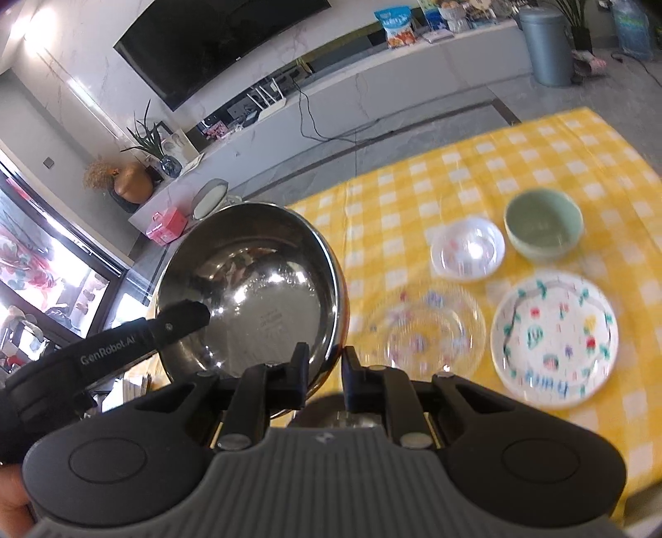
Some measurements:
What's the depth to the cloth at x=414, y=186? roughly 18.8 in
What depth does the camera see the surface at x=484, y=114 at? roughly 43.2 in
Tell me if the surface at x=489, y=63 is farther away than the surface at x=408, y=447. Write 1 for yes and 0 for no. 1
